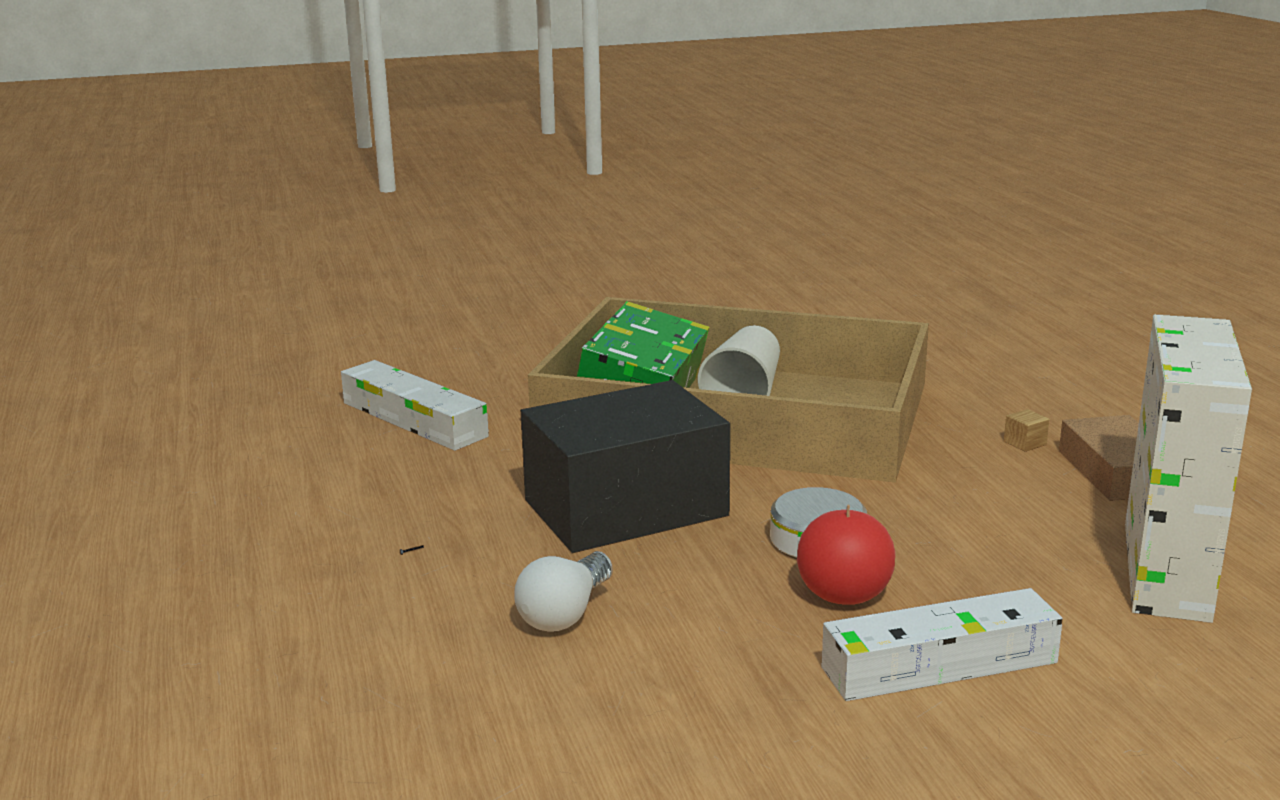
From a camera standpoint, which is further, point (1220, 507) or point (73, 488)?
point (73, 488)

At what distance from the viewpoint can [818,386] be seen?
5.152 ft

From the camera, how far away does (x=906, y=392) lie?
1.363 meters

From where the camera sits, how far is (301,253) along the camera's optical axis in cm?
210.3

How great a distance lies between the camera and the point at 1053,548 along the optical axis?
48.11 inches

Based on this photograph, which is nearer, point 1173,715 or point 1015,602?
point 1173,715

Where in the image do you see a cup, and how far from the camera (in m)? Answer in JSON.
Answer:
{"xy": [742, 365], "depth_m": 1.579}

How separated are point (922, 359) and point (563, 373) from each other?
393mm

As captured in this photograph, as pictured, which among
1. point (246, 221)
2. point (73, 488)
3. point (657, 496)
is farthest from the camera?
point (246, 221)

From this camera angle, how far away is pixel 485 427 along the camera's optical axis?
1.456 metres

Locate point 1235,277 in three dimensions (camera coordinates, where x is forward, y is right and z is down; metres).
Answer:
(1.920, 0.827, -0.170)

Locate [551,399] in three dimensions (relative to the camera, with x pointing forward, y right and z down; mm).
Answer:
(1425, -91, -1)

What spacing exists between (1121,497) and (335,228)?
54.08 inches

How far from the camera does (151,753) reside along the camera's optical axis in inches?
38.28

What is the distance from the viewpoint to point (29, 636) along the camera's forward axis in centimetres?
111.6

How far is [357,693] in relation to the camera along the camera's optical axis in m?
1.035

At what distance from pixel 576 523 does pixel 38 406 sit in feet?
2.359

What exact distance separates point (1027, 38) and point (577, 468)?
3218mm
